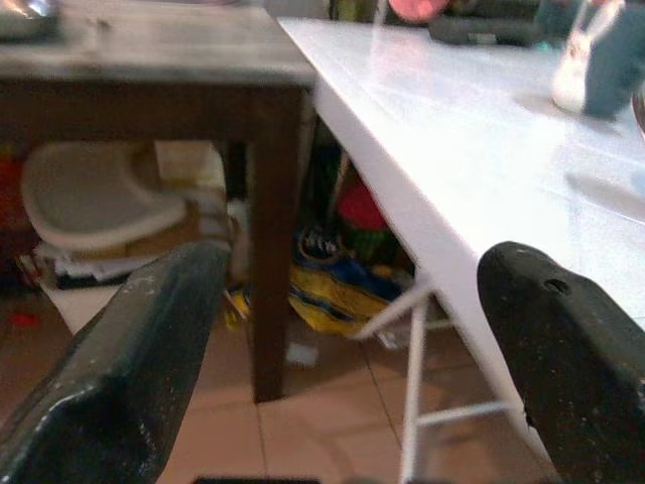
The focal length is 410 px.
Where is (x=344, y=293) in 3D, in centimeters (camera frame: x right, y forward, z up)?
(4.1, 90.1, -11.0)

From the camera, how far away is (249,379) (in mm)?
930

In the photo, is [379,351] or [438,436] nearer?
[438,436]

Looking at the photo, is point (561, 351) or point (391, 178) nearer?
point (561, 351)

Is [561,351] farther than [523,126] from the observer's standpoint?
No

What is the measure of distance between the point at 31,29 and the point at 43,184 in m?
0.520

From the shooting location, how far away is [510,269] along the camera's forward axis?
0.291ft

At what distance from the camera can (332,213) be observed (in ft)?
3.273

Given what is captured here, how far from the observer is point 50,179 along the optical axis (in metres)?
0.845

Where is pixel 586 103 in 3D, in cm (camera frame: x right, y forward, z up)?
(24.3, 37.7, 13.1)

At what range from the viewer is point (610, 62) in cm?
34.9

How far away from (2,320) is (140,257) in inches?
16.88

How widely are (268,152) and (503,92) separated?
27.7cm

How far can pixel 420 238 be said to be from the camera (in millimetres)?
241

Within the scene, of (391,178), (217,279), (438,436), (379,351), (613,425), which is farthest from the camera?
(379,351)

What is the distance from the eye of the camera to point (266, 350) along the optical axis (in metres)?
0.786

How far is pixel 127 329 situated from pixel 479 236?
0.630 feet

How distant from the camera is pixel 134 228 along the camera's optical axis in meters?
0.870

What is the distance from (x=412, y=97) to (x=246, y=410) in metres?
0.736

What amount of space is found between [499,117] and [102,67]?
0.385 metres

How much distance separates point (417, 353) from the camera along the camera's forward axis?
703 millimetres

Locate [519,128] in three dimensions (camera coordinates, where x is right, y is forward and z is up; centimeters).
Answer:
(17.1, 35.8, 10.2)

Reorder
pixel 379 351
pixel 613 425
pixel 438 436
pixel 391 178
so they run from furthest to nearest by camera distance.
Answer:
pixel 379 351, pixel 438 436, pixel 391 178, pixel 613 425
